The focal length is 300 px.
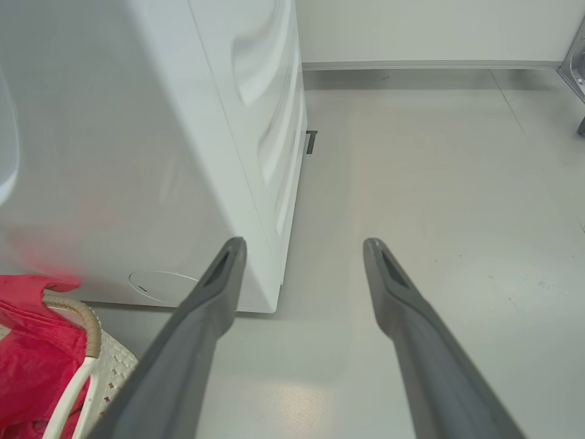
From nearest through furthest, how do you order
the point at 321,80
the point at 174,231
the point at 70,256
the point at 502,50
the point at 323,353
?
the point at 174,231 < the point at 70,256 < the point at 323,353 < the point at 502,50 < the point at 321,80

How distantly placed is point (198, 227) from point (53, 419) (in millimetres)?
172

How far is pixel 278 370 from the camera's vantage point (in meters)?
0.359

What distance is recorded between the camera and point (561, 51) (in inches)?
23.94

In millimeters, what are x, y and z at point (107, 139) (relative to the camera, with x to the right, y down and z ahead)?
(-108, -46, 172)

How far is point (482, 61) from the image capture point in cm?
64.6

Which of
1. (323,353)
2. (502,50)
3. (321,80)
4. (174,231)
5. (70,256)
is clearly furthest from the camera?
(321,80)

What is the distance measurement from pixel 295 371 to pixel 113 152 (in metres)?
0.306

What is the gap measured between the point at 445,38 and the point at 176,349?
782 mm

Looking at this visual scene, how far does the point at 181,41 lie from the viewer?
151 mm

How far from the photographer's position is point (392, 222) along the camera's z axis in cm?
47.8

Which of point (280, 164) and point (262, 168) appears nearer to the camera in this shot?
point (262, 168)

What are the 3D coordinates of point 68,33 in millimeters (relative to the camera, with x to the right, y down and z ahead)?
(-98, -81, 125)

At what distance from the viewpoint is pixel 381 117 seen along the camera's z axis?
66.5 cm

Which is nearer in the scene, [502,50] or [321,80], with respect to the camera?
[502,50]

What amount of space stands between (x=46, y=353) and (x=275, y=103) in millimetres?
372

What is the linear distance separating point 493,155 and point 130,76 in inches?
24.19

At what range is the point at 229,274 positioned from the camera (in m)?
0.086

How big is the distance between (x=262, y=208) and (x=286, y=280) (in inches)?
6.39

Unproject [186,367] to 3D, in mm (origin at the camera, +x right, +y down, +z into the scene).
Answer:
(-22, 31, 62)

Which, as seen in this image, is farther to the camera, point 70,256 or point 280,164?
point 280,164

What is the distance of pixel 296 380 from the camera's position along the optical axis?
1.149 feet

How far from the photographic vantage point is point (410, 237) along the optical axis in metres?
0.458
